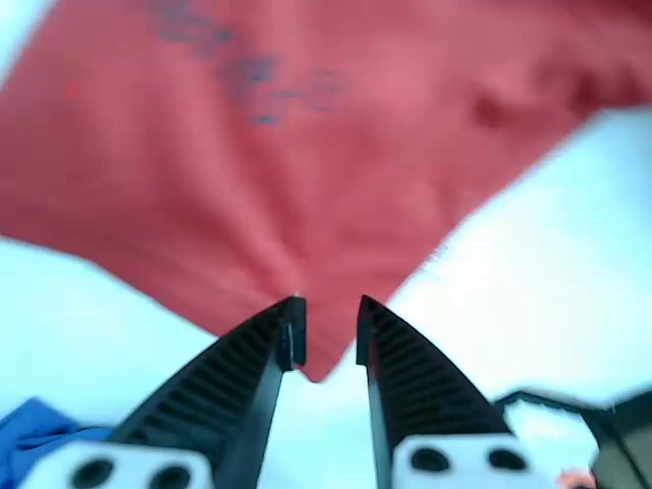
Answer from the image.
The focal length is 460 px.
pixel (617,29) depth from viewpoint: 15.6 centimeters.
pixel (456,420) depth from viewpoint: 8.4 centimeters.
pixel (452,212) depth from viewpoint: 17.9 centimeters.
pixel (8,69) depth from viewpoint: 13.2 centimeters.
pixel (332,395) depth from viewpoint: 23.2 centimeters.
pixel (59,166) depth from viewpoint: 15.3 centimeters.
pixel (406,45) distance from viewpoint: 15.1 centimeters.
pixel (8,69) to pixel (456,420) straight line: 15.0 centimeters.
